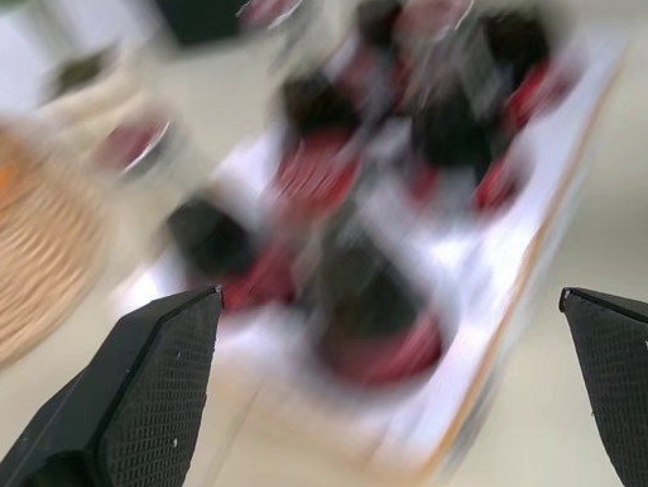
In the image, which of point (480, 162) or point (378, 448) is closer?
point (378, 448)

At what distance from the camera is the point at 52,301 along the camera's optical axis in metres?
0.384

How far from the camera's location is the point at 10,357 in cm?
38.6

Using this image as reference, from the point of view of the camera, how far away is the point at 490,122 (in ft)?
0.688

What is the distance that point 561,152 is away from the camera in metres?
0.235

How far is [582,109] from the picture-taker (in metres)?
0.248

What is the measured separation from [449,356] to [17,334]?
338 millimetres

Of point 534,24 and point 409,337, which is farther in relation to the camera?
point 534,24

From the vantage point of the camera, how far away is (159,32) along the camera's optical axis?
0.592m

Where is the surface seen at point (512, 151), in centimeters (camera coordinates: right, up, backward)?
(9.4, 4.6, -24.7)

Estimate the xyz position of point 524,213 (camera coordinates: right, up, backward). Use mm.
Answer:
(90, 14, -220)

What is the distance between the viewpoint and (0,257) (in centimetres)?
34.7

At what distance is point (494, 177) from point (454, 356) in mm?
83

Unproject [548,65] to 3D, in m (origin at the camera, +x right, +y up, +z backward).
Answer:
(0.117, 0.093, -0.258)

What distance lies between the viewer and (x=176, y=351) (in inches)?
3.11

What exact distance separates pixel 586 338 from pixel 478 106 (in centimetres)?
13.5

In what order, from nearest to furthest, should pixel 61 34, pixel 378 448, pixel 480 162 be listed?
pixel 378 448 → pixel 480 162 → pixel 61 34

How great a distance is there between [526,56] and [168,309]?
242 mm

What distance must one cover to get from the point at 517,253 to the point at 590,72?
12.7 cm

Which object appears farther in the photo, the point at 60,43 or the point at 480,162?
the point at 60,43

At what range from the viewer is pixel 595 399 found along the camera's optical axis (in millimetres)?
88

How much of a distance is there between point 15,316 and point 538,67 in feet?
1.261

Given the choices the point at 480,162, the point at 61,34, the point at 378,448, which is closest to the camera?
the point at 378,448
